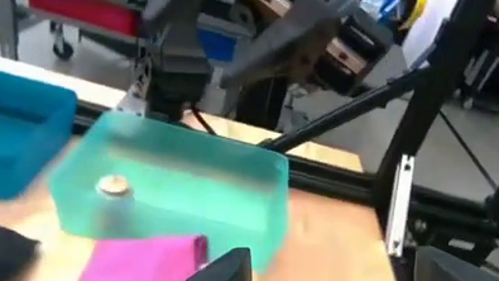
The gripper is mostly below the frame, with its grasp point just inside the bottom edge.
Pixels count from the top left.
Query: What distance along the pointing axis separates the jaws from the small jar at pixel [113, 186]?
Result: ~31.7 cm
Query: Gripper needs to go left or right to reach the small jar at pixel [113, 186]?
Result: left
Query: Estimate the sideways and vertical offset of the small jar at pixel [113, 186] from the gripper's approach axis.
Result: 20.0 cm to the left, 8.1 cm down
